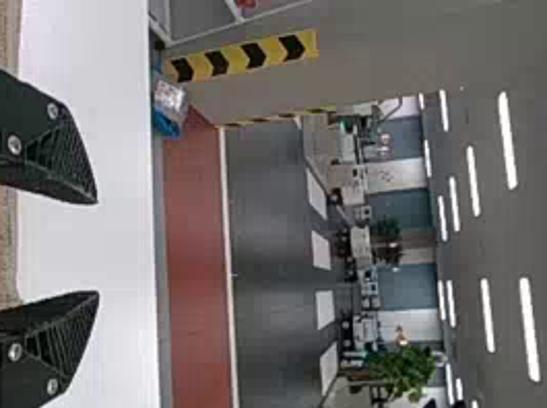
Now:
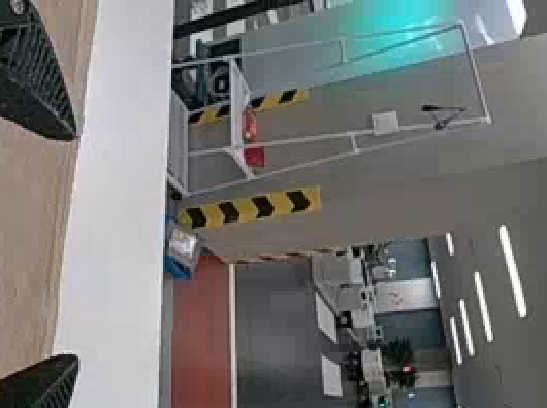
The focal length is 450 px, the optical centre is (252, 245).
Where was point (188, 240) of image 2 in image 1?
[175, 92]
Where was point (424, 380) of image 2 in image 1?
[408, 257]
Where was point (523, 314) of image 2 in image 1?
[512, 185]
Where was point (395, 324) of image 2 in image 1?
[384, 204]
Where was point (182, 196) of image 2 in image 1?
[166, 46]
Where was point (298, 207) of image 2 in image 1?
[292, 54]
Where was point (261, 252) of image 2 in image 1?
[252, 113]
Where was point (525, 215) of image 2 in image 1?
[530, 66]
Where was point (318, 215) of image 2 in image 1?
[314, 64]
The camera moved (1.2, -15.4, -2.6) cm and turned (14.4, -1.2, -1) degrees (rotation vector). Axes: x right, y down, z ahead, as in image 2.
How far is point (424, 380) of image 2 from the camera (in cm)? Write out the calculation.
Match in image 1: (408, 257)
Lens distortion: small
Corrected for the turn = (408, 257) rotated by (-14.4, 1.2, 1) degrees = (424, 377)
Parallax in y = 377 - 380 = -3 px, too small to triangulate
Estimated depth: about 1234.7 cm
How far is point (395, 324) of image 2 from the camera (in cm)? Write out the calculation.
Match in image 1: (384, 204)
Lens distortion: small
Corrected for the turn = (384, 204) rotated by (-14.4, 1.2, 1) degrees = (395, 320)
Parallax in y = 320 - 324 = -4 px, too small to triangulate
Estimated depth: about 1263.9 cm
